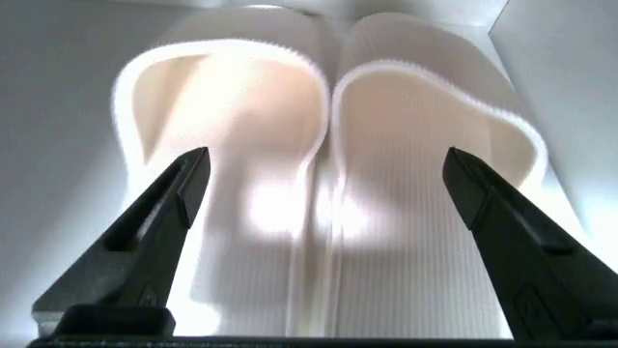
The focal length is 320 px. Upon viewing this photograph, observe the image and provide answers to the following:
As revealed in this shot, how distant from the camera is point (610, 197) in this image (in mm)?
163

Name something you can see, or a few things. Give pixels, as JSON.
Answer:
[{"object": "white slippers", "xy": [387, 213]}]

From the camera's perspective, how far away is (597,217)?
171mm
